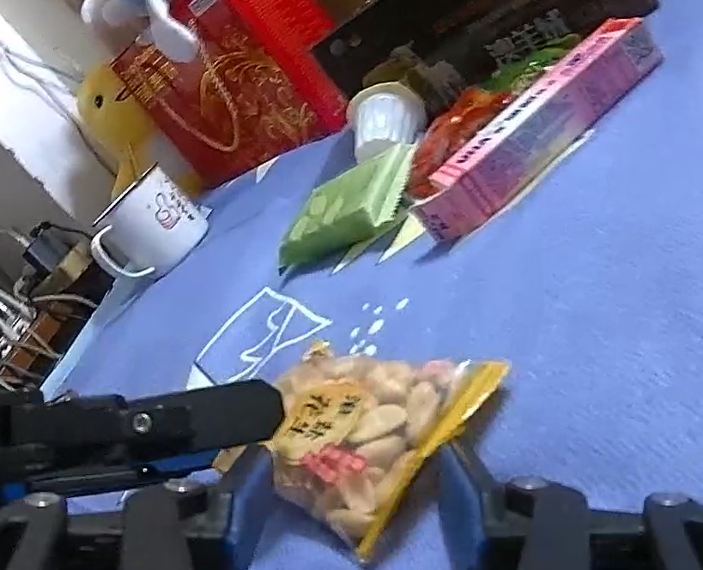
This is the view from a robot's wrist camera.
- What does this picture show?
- A robot gripper is at a packet of nuts on a blue-covered table, with a white mug, a green packet, a pink box, a red bag and a yellow plush toy behind it.
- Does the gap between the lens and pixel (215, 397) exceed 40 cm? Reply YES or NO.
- NO
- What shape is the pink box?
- The pink box is a long, narrow rectangular block.
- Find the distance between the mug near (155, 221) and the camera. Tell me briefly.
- The mug near (155, 221) appears at a camera distance of 57.9 cm.
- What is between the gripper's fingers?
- A small clear and yellow packet of peanuts is between the gripper's fingers.
